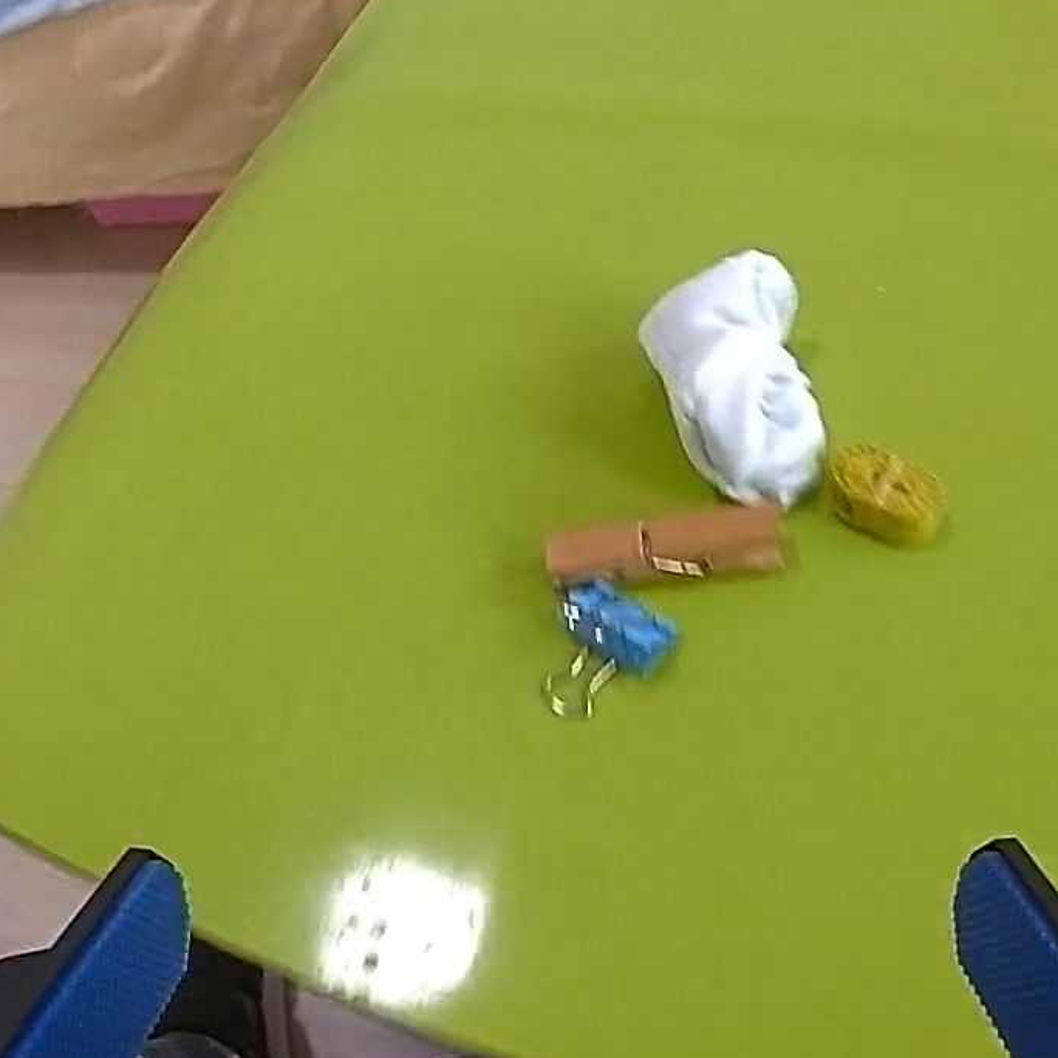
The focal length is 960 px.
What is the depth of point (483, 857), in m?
0.22
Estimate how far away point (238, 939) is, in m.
0.21
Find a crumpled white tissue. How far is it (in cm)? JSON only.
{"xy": [740, 375], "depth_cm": 23.0}
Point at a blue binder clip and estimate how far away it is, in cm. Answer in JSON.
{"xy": [621, 638], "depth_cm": 23.1}
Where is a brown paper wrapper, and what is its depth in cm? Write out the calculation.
Location: (667, 548)
Endpoints: (543, 552), (785, 537)
Span in the image = sqrt((785 - 543)^2 + (552 - 537)^2) = 242 px
Real span ≈ 6.1 cm
Depth = focal length * real span / span in the image = 960 * 6.1 / 242 = 24.2 cm
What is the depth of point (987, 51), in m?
0.36
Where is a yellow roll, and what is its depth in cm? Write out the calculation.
Location: (887, 494)
Endpoints: (825, 469), (941, 522)
Span in the image = sqrt((941 - 825)^2 + (522 - 469)^2) = 128 px
Real span ≈ 3.3 cm
Depth = focal length * real span / span in the image = 960 * 3.3 / 128 = 24.8 cm
